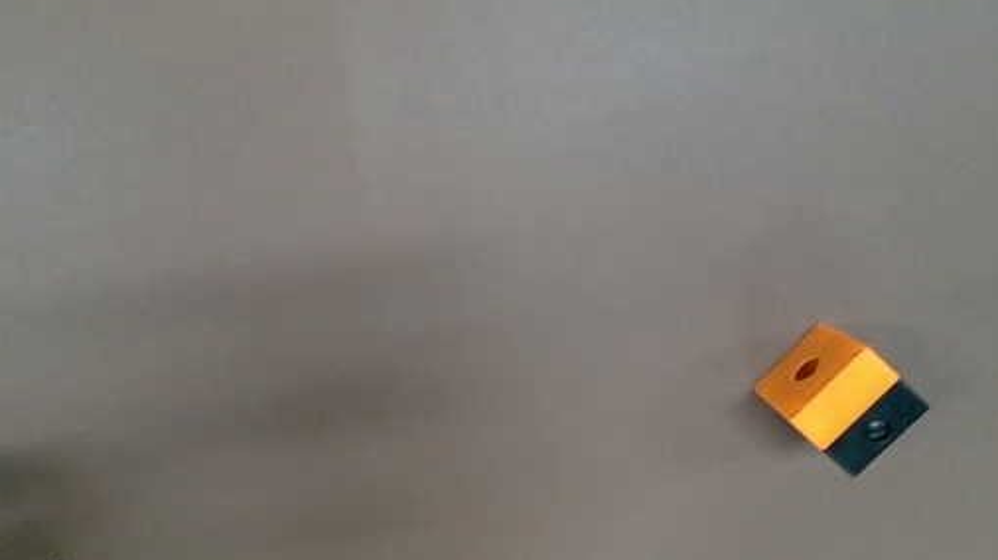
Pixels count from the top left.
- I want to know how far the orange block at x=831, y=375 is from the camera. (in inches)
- 20.4 inches.
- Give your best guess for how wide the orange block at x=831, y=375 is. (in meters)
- 0.071 meters.
